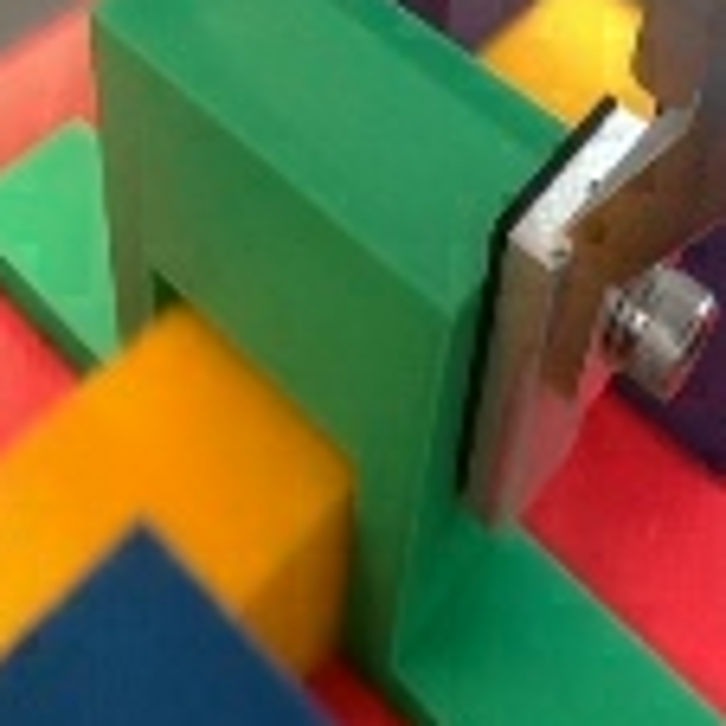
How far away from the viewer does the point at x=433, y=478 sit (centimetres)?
Roughly 12.2 centimetres.
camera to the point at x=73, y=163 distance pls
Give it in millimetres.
Roughly 198 millimetres.
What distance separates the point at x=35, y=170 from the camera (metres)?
Roughly 0.197 metres.
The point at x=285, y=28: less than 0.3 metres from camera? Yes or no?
Yes.
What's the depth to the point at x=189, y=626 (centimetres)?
Roughly 8.8 centimetres.
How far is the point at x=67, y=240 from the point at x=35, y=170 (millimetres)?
Roughly 19 millimetres.
